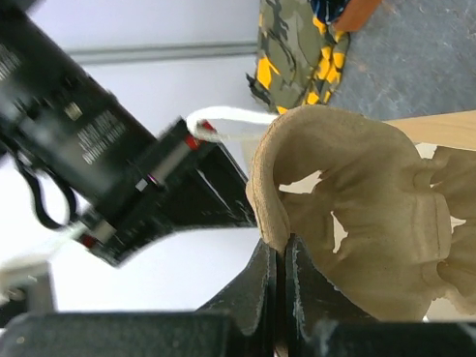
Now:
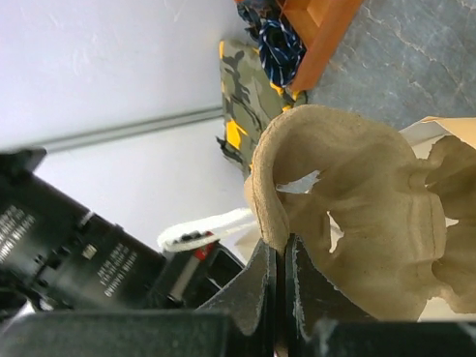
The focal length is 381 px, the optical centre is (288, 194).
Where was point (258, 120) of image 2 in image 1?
[294, 59]
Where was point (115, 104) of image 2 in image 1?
[147, 22]
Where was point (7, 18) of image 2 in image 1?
out of view
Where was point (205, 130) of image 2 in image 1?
[235, 65]
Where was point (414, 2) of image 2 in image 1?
out of view
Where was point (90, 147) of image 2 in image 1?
[116, 65]
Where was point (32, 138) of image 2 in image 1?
hidden
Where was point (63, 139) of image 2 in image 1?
[89, 53]
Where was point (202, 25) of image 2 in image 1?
out of view
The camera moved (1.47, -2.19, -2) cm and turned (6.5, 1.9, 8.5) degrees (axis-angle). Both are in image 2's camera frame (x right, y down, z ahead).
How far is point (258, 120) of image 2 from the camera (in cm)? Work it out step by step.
Same point in image 1: (294, 59)
Lens distortion: small
Without the rotation = (294, 59) rotated by (-6.5, -1.9, -8.5) degrees = (265, 107)
Disparity in y = 107 − 120 = -13 px
Pixels from centre = 107 − 194 = -87 px
Depth = (focal length × move down − pixels from centre × move ahead) ÷ disparity = (381 × (-2.19) − (-87) × (-2)) ÷ (-13) = (-834.39 − 174) ÷ (-13) = -1008.39 ÷ (-13) = 77.6 cm
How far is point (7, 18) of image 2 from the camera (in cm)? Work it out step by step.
Same point in image 1: out of view, so can't triangulate
Depth by eye ≈ 57.8 cm
